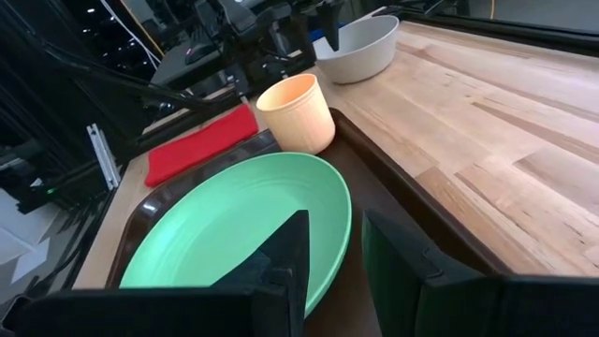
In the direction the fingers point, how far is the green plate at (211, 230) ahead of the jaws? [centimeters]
Roughly 23.0 cm ahead of the tips.

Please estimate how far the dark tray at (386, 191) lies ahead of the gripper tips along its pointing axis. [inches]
That'd be 7.6 in.

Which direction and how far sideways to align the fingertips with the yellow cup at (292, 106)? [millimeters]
Estimate: 26 mm to the left.

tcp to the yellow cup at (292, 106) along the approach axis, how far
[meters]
It's 0.271 m.

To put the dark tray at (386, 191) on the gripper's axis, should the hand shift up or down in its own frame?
In the end effector's frame, pointing straight at the dark tray at (386, 191) requires the gripper to move down.

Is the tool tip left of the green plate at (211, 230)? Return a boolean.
False

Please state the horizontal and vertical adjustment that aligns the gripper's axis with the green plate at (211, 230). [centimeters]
The gripper should go 12.8 cm to the left and 15.0 cm down.

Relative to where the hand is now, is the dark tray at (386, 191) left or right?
Right, that's it.

